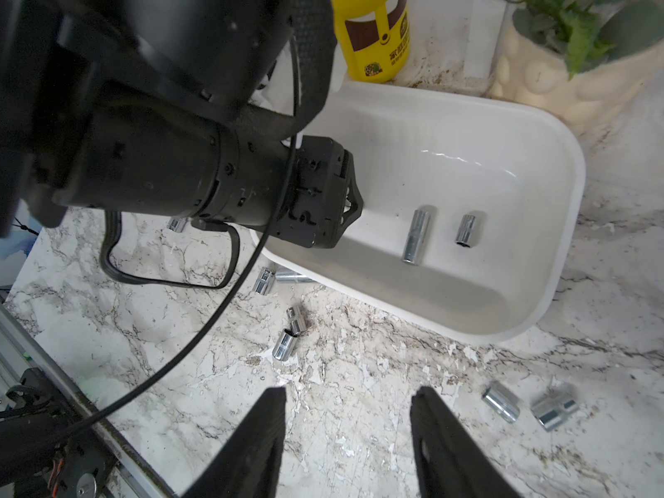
Q: The storage box near (575,193) needs to end up where the stubby socket near (467,231) is; how far left/right, up/down and forward/back should it go by the camera's axes?
A: 0.040 m left / 0.020 m down / 0.065 m forward
Q: which direction does the storage box near (575,193) need to be dragged to reach the long socket near (416,235), right or left?
A: Left
Q: Quick check: if the gripper pushes 0.4 m straight ahead, do the fingertips go beyond the long socket near (416,235)?
A: Yes
